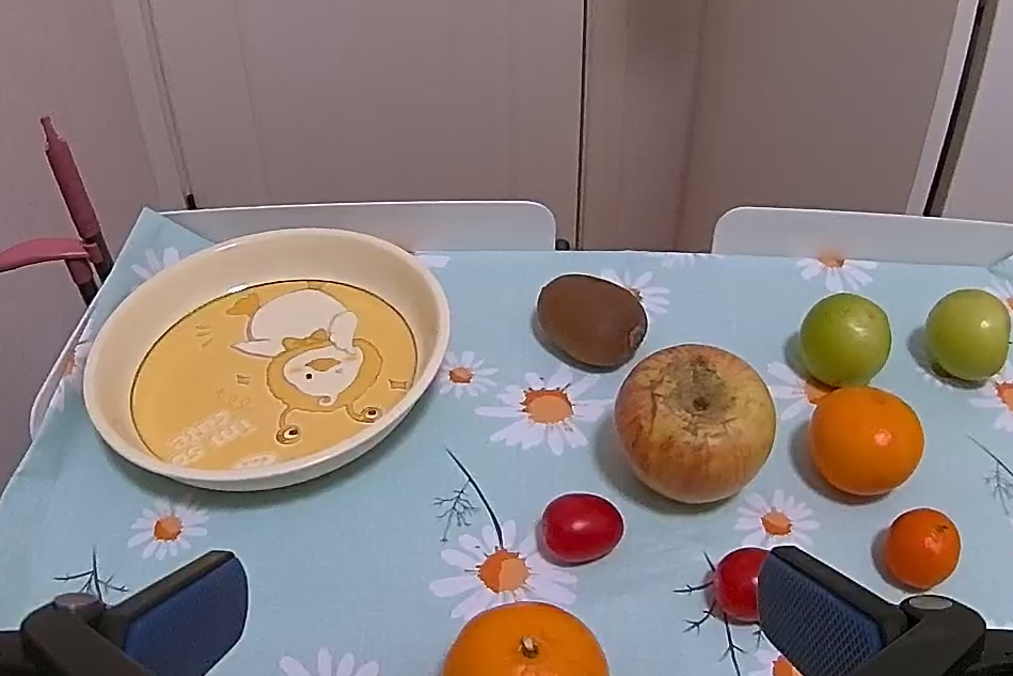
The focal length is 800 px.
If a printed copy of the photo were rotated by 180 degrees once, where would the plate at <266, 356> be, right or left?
right
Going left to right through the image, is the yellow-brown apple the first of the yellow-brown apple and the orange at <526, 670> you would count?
no
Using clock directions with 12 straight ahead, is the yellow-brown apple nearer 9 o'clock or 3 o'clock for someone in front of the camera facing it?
9 o'clock
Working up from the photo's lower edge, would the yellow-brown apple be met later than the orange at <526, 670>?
yes
